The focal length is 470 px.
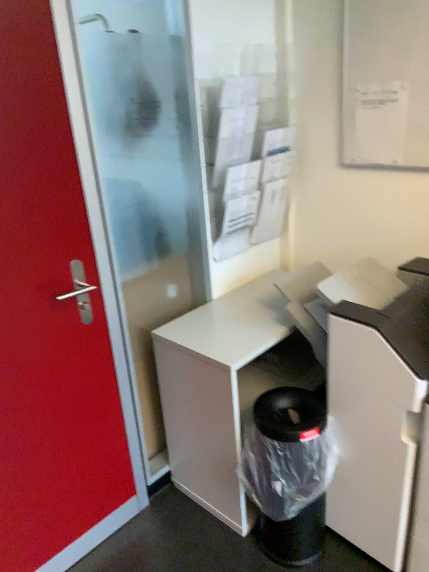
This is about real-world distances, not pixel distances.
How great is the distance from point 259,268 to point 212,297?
29 cm

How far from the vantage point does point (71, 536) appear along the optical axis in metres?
1.74

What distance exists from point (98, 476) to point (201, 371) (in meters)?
0.57

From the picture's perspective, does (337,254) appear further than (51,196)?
Yes

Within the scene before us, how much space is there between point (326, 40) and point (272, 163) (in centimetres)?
52

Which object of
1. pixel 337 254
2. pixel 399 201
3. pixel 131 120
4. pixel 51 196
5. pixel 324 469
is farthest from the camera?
pixel 337 254

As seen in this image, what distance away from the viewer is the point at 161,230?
9.07 feet

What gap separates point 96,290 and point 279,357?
0.99 metres

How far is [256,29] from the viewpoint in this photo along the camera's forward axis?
1.89m

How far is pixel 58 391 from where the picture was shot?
157 cm

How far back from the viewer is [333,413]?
1591mm

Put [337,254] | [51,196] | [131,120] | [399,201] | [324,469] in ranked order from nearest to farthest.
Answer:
[51,196] → [324,469] → [131,120] → [399,201] → [337,254]

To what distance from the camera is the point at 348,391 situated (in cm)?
153

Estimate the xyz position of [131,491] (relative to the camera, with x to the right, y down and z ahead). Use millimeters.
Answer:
(-330, 857, 1916)

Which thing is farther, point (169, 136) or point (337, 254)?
point (337, 254)

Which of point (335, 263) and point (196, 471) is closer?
point (196, 471)

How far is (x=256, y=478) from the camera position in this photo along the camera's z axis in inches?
63.9

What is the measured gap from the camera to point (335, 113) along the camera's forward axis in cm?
198

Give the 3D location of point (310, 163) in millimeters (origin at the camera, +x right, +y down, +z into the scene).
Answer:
(439, -527, 2141)

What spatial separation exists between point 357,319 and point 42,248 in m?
0.98

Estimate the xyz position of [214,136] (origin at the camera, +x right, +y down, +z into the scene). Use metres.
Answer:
(0.00, -0.55, 1.80)

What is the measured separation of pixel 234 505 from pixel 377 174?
1.42 m

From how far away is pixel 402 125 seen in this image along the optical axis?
5.83ft
